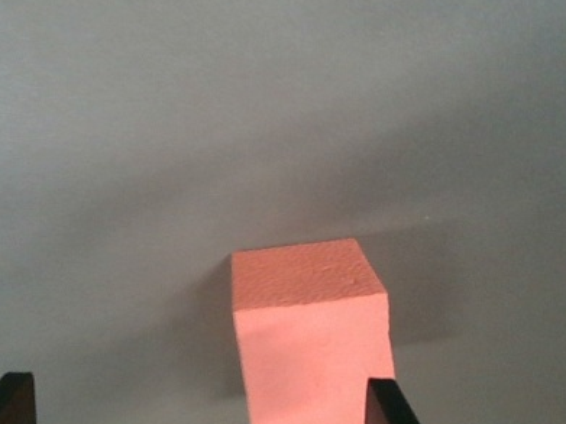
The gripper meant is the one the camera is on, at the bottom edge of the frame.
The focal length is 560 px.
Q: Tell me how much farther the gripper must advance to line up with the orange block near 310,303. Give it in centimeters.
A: 4.6 cm
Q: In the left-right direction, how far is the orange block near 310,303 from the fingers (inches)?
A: 1.5 in right
